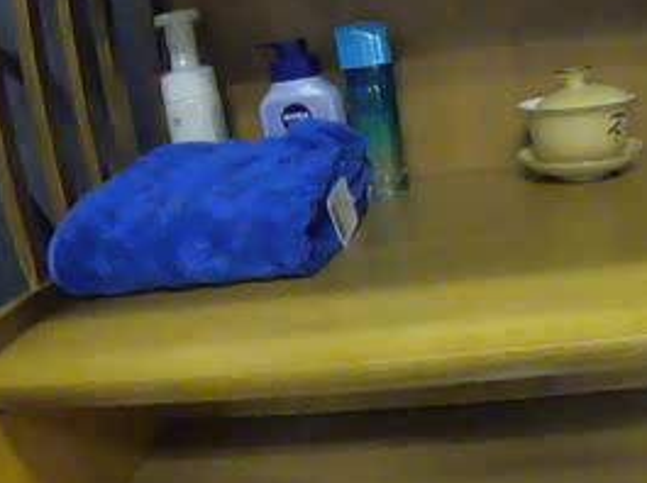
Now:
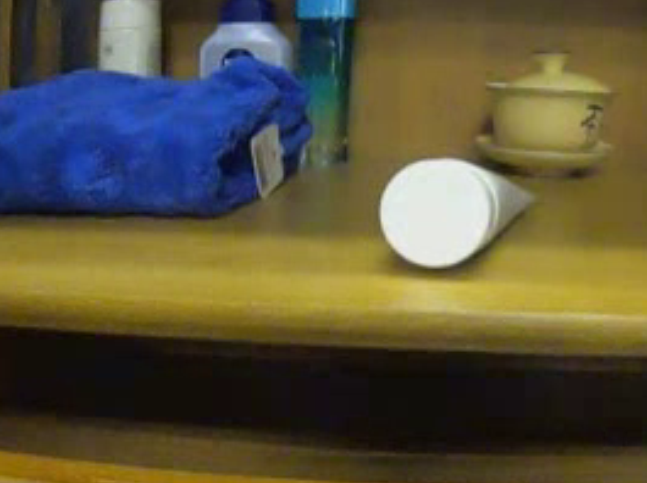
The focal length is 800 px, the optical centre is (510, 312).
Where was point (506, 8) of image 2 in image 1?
[524, 27]
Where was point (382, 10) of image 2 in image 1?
[413, 47]
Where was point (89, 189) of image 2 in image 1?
[201, 268]
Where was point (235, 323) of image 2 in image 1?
[365, 373]
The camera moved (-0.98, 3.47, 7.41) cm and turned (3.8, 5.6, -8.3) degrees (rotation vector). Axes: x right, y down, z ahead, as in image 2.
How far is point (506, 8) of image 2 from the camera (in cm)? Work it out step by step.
Match in image 1: (524, 27)
Lens distortion: too large to triangulate
Depth ≈ 56.9 cm
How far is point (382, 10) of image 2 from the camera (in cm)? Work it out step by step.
Match in image 1: (413, 47)
Lens distortion: too large to triangulate
Depth ≈ 56.5 cm
